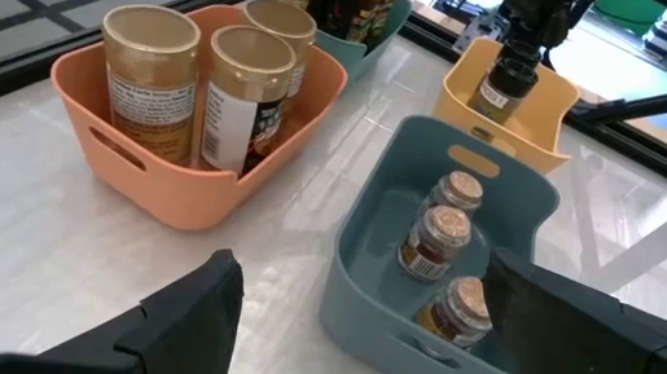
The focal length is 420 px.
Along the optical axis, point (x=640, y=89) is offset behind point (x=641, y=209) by 2880 millimeters.
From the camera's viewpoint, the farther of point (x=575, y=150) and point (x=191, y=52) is point (x=575, y=150).
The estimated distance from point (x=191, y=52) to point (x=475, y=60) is 395 millimeters.
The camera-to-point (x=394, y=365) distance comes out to 254 millimeters.
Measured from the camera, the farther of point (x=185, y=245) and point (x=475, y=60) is point (x=475, y=60).
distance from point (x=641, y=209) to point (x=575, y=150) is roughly 108 millimeters
